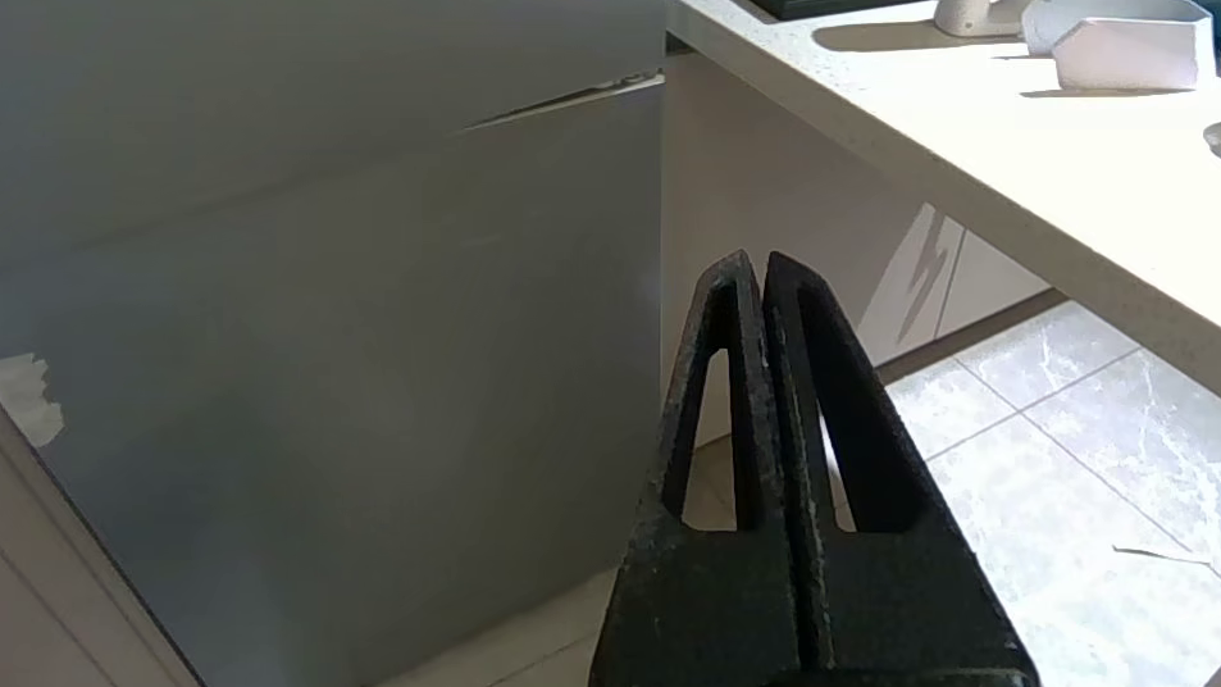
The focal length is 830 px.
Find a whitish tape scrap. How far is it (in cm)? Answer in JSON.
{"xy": [12, 376], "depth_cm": 64.3}
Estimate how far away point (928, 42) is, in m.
0.74
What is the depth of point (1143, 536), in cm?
133.2
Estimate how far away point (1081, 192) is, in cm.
55.3
